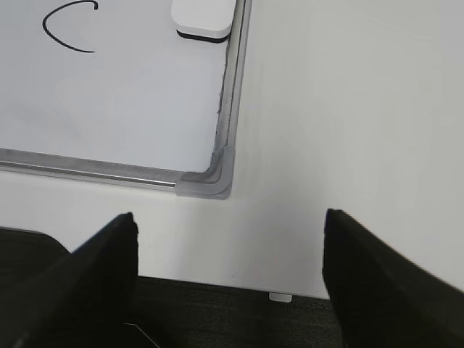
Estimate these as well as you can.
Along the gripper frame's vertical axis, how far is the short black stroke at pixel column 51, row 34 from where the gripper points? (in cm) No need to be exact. up 4 cm
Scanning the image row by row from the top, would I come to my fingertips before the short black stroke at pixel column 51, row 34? no
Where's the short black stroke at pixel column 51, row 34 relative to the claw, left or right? left
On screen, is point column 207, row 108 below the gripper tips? no
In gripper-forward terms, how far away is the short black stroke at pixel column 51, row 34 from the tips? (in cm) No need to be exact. 29 cm
